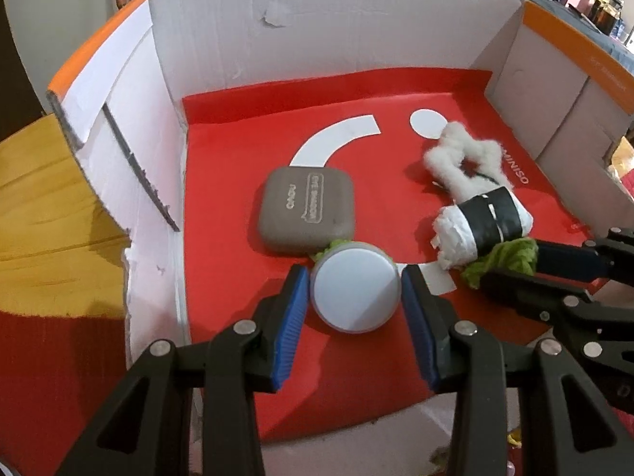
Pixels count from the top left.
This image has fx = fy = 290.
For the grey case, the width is 4.6 cm.
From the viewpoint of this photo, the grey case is 14.2 cm away.
